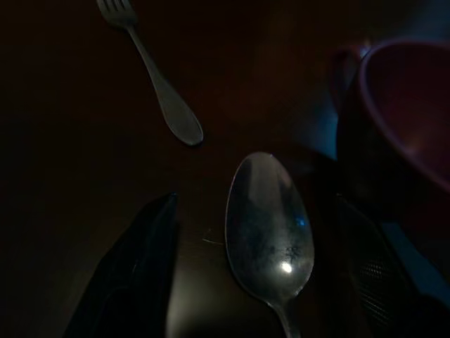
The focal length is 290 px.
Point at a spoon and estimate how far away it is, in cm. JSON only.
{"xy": [267, 226], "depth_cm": 14.1}
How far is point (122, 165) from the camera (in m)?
0.141
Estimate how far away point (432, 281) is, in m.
0.079
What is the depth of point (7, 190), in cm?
12.7
